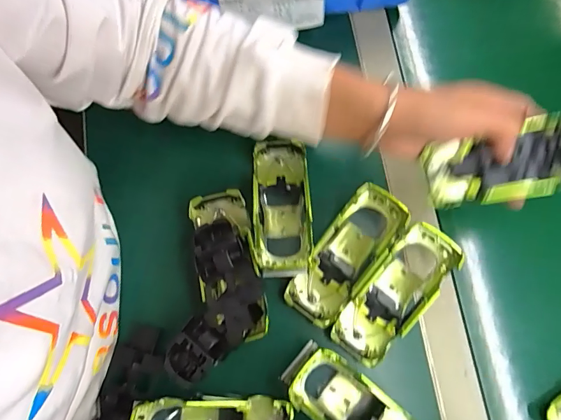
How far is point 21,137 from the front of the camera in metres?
0.247

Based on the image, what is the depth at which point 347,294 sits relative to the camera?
1.186 ft

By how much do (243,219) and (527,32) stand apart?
0.467 metres

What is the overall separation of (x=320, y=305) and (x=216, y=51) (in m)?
0.240

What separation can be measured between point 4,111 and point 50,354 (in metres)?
0.152

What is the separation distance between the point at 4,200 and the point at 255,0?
28.1cm

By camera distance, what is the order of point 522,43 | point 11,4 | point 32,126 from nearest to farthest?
point 11,4 → point 32,126 → point 522,43

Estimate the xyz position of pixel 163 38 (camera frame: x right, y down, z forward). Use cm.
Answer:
(-9.3, -13.7, 31.1)

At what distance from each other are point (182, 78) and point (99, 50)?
2.47 inches

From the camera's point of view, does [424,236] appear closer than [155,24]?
No

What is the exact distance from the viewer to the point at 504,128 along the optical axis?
0.289m

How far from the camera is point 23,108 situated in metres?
0.252

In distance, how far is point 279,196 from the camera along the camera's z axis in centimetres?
39.5

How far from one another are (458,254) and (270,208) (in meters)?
0.175

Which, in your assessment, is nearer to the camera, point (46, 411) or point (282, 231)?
point (46, 411)

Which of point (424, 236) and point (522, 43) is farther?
point (522, 43)

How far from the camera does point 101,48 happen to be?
0.282 meters

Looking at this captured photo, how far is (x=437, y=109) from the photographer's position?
0.288 m

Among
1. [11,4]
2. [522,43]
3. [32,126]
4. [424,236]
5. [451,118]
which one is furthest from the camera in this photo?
[522,43]

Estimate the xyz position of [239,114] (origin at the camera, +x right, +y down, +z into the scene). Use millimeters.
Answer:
(-36, -84, 343)

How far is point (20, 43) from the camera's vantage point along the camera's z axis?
0.238 meters

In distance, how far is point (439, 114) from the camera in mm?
290

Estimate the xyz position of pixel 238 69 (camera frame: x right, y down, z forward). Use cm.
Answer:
(-3.3, -11.1, 30.8)
